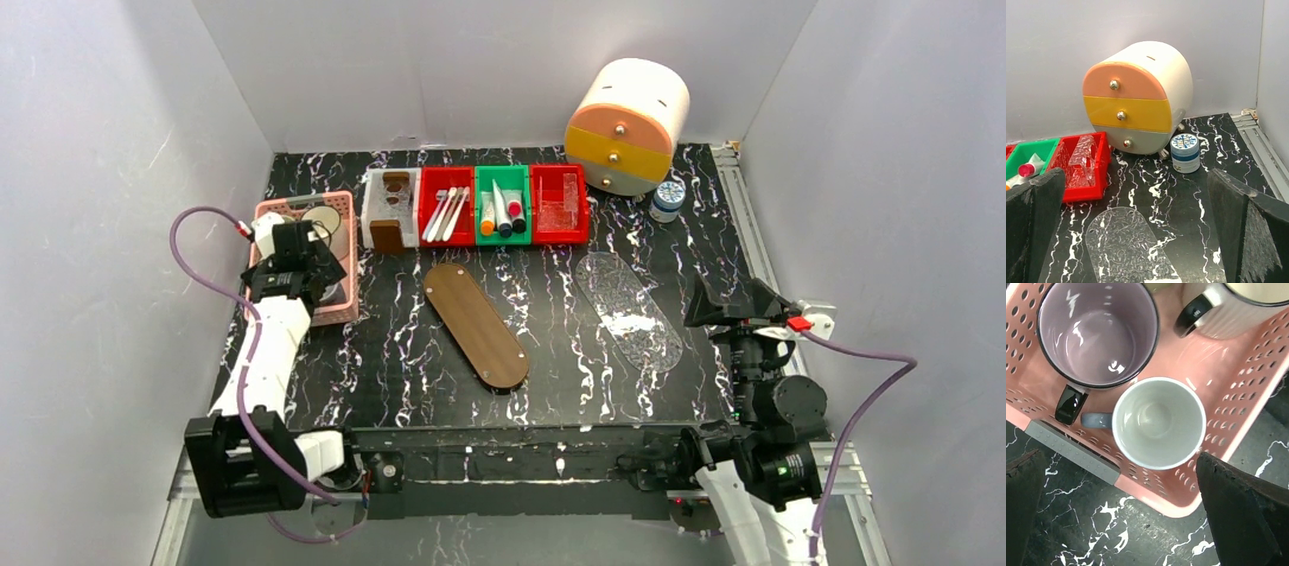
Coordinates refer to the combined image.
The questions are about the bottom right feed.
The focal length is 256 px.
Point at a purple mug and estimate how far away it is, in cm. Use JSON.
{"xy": [1098, 333], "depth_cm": 26.2}
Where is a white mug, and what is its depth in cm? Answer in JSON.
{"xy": [1159, 423], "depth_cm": 26.4}
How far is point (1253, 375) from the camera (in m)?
0.221
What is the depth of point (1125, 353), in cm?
26.2
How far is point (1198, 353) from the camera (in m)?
0.270
